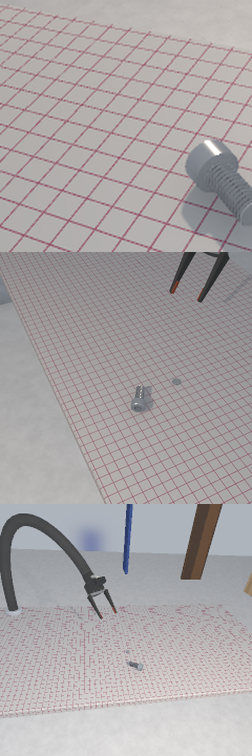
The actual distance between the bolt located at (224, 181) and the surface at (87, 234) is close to 0.09 m.
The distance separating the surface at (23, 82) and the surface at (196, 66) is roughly 0.14 m.
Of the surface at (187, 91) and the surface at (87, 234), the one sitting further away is the surface at (187, 91).
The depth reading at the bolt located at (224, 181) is 0.36 m.
